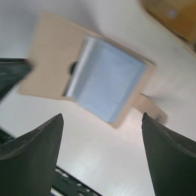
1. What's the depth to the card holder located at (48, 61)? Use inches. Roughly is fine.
Its depth is about 8 in.
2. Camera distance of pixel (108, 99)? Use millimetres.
Around 247 mm.
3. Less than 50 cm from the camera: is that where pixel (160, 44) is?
Yes
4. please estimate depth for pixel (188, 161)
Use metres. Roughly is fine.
Looks like 0.07 m.
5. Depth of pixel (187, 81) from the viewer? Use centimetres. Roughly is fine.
I'd say 21 cm.
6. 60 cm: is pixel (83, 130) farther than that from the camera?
No
